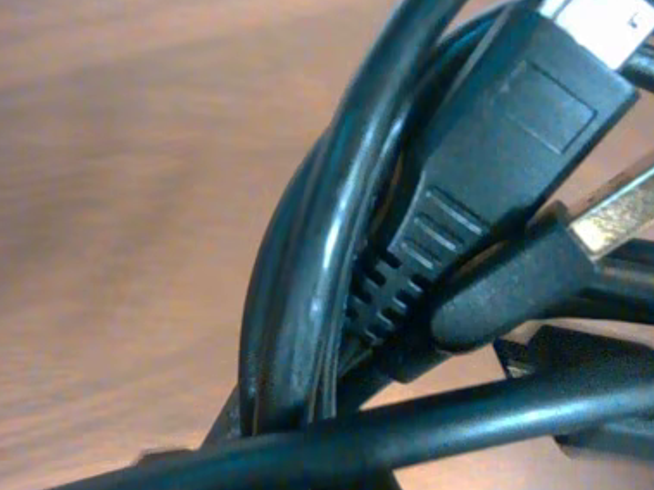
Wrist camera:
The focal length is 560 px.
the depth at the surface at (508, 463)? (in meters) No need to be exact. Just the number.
0.34
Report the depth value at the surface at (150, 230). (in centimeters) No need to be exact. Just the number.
38
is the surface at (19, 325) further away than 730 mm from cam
No
